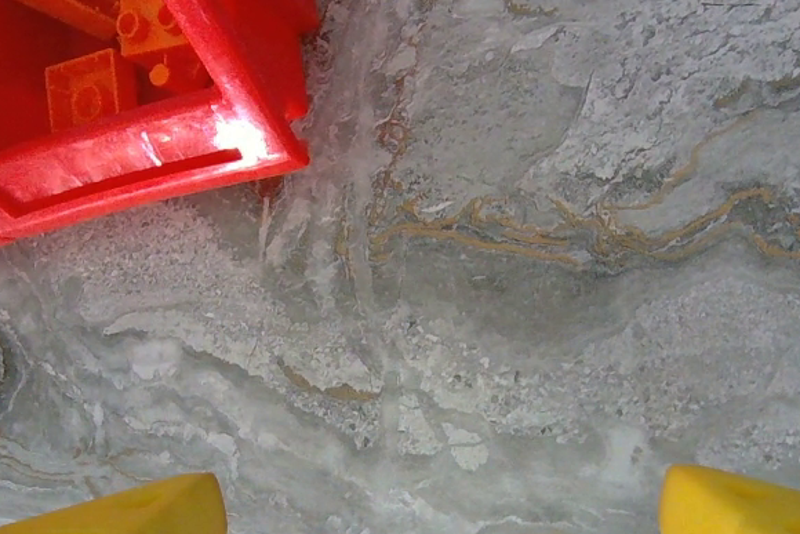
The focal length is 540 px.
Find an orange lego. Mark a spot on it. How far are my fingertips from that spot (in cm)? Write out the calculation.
Where the fingertips would meet: at (442, 497), depth: about 9.3 cm
Orange lego: at (93, 86), depth: about 18.8 cm
Forward = object depth - fingertip depth = 18.8 - 9.3 = 9.5 cm
Right of the fingertips: about -12.2 cm
Down from the fingertips: about -10.8 cm
Straight-line distance = sqrt(forward^2 + right^2 + down^2) = sqrt(9.5^2 + (-12.2)^2 + (-10.8)^2) = 18.9 cm
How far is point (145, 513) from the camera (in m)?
0.075
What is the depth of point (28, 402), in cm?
22.5
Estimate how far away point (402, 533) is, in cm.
17.5
